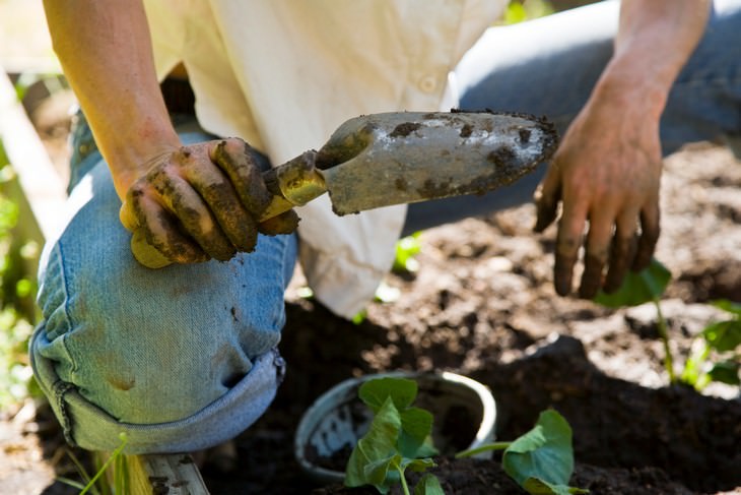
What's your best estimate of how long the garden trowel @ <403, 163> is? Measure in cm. around 25.8 centimetres
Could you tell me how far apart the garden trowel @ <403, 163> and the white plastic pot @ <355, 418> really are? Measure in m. around 0.366 metres
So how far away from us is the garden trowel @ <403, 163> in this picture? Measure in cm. around 82.2 centimetres
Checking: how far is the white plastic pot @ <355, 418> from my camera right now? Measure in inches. around 44.6 inches
